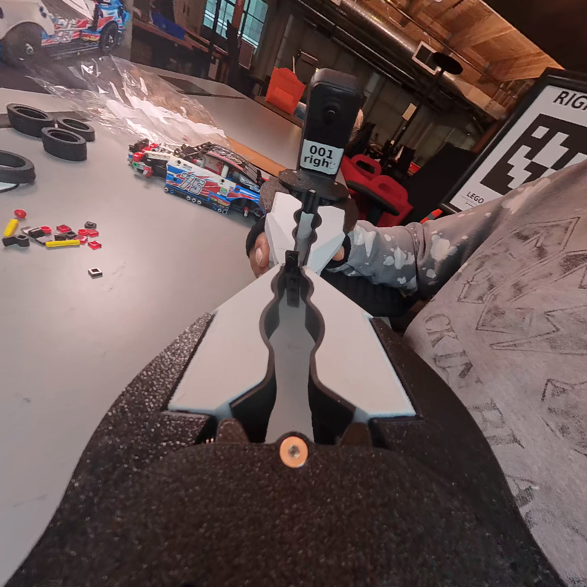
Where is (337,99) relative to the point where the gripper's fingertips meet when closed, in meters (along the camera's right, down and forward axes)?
(0.036, -0.144, 0.048)

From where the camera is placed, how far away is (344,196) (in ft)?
0.77

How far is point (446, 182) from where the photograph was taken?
101.5cm

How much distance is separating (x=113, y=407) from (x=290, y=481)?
51 mm

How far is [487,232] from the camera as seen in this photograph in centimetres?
32.9

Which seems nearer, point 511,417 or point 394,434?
point 394,434

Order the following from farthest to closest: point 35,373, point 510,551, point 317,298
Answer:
point 35,373 → point 317,298 → point 510,551

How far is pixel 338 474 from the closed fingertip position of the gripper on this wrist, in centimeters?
11.6

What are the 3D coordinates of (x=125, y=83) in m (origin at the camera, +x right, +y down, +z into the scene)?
(-0.315, -0.392, 0.461)

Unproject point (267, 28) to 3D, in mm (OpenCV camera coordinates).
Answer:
(-509, -5159, 4796)

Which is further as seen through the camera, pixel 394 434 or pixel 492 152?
pixel 492 152

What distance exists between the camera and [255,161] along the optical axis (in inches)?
25.58

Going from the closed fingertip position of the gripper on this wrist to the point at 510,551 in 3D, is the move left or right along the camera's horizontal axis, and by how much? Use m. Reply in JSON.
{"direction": "right", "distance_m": 0.037}

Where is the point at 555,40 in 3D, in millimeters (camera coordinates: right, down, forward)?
(2983, -2875, 2802)

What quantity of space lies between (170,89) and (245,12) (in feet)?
20.22

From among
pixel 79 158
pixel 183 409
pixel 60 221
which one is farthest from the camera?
pixel 79 158

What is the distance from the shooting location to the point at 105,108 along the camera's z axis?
17.54 inches

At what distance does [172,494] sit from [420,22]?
7488 millimetres

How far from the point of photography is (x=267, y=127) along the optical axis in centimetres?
103.7

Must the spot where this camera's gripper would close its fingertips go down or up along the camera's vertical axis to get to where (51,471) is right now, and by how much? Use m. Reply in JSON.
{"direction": "down", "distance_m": 0.107}

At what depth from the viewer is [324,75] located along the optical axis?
0.20 meters

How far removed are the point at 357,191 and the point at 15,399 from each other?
97.9 centimetres

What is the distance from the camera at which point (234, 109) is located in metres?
0.98

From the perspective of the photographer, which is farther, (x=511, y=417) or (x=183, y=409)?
(x=511, y=417)

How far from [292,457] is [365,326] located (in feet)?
0.17

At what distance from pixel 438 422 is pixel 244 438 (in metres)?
0.05

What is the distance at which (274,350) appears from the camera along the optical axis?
9.83 inches
